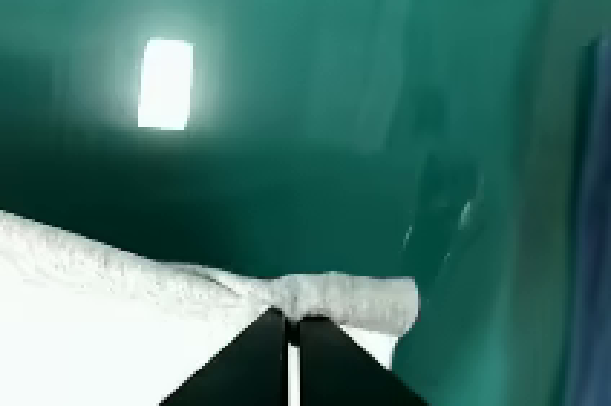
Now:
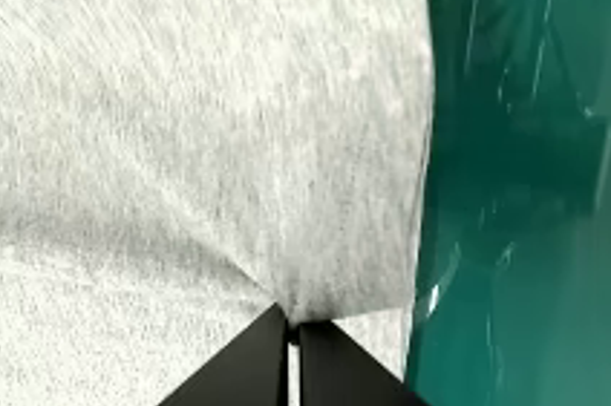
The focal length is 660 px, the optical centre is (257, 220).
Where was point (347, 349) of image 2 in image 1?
on the gripper
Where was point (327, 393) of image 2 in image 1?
on the gripper
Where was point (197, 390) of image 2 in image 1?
on the gripper
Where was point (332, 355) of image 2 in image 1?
on the gripper
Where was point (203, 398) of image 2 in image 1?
on the gripper
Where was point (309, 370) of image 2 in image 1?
on the gripper
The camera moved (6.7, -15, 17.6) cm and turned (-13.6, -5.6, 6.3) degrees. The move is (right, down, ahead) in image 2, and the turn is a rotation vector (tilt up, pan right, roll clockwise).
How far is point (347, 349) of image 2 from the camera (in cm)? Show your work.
In image 1: it moves with the camera, so can't triangulate
Estimated depth ≈ 13.2 cm
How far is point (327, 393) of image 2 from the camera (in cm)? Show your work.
In image 1: it moves with the camera, so can't triangulate
Estimated depth ≈ 11.6 cm
